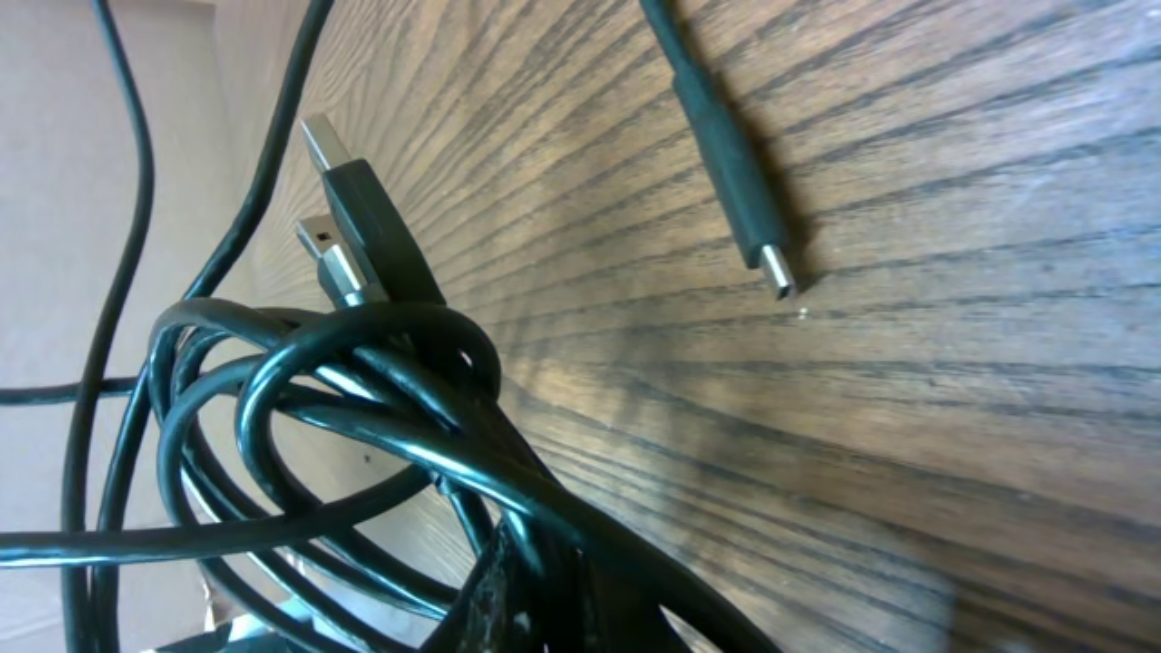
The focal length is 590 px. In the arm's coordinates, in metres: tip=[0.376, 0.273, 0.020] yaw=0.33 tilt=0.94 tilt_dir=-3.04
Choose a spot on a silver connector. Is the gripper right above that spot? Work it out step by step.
Silver connector: at (775, 269)
Spot straight below the gripper: (716, 477)
Gap right in the image ≈ 0.012 m
Gap up in the image ≈ 0.042 m
Image right, in the arm's axes = (cos(yaw), sin(yaw)) = (cos(0.33), sin(0.33)) = (0.946, 0.324)
Image up, in the arm's axes = (-sin(yaw), cos(yaw)) = (-0.324, 0.946)
Move = gap right × image right + gap up × image up = 0.012 × (0.946, 0.324) + 0.042 × (-0.324, 0.946) = (-0.002, 0.044) m
Goal = tip + move = (0.376, 0.273) + (-0.002, 0.044) = (0.374, 0.317) m
Length of the move = √((-0.002)² + 0.044²) = 0.044 m
Lined up (within 0.02 m)? 0.044 ≥ 0.02, so no
